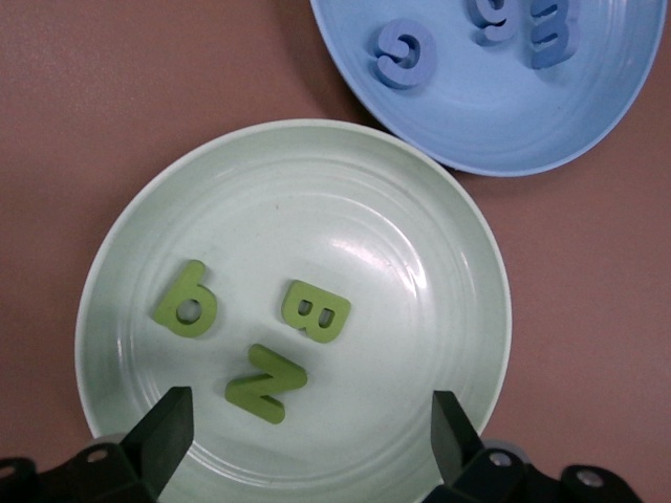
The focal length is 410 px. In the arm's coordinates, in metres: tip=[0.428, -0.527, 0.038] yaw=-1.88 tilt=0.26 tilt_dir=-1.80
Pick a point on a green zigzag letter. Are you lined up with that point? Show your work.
Green zigzag letter: pixel (250, 393)
Going straight down, the gripper lands at: (300, 381)
Offset right in the image: about -0.024 m
Offset up in the image: about -0.004 m
Image right, in the arm's axes = (cos(yaw), sin(yaw)) = (cos(-1.88), sin(-1.88)) = (-0.304, -0.953)
Image up, in the arm's axes = (-sin(yaw), cos(yaw)) = (0.953, -0.304)
Move = offset right * image right + offset up * image up = -0.024 * (-0.304, -0.953) + (-0.004) * (0.953, -0.304) = (0.003, 0.024) m
Target = tip + move = (0.428, -0.527) + (0.003, 0.024) = (0.431, -0.503) m
Distance to move = sqrt(0.003^2 + 0.024^2) = 0.024 m
Lined up (within 0.02 m)? 0.024 >= 0.02, so no
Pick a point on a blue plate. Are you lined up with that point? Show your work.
Blue plate: pixel (488, 114)
Going straight down, the gripper lands at: (300, 381)
Offset right in the image: about 0.106 m
Offset up in the image: about 0.134 m
Image right, in the arm's axes = (cos(yaw), sin(yaw)) = (cos(-1.88), sin(-1.88)) = (-0.304, -0.953)
Image up, in the arm's axes = (-sin(yaw), cos(yaw)) = (0.953, -0.304)
Move = offset right * image right + offset up * image up = 0.106 * (-0.304, -0.953) + 0.134 * (0.953, -0.304) = (0.095, -0.142) m
Target = tip + move = (0.428, -0.527) + (0.095, -0.142) = (0.523, -0.669) m
Distance to move = sqrt(0.095^2 + (-0.142)^2) = 0.171 m
Lined up (within 0.02 m)? 0.171 >= 0.02, so no
